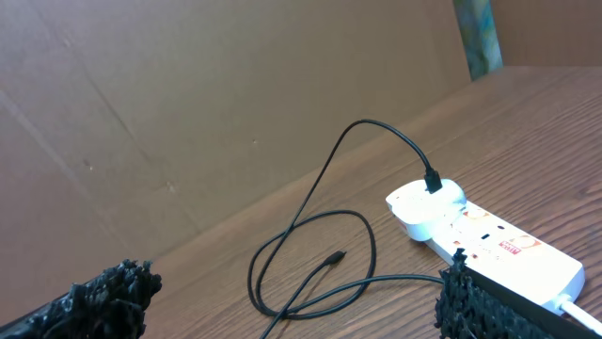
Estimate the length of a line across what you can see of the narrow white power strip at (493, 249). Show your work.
Real size ≈ 20.3 cm
Endpoints: (397, 188), (574, 301)
Size in pixels = √((574 − 397)² + (301 − 188)²) = 210 px
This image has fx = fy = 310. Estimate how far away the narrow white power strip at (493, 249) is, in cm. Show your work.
Depth = focal length × real size ÷ size in pixels = 310 × 20.3 ÷ 210 = 30.0 cm
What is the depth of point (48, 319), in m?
0.060
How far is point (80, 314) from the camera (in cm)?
6.7
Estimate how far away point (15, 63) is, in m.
0.503
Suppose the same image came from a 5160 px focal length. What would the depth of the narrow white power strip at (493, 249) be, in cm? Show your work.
Depth = focal length × real size ÷ size in pixels = 5160 × 20.3 ÷ 210 = 498.8 cm
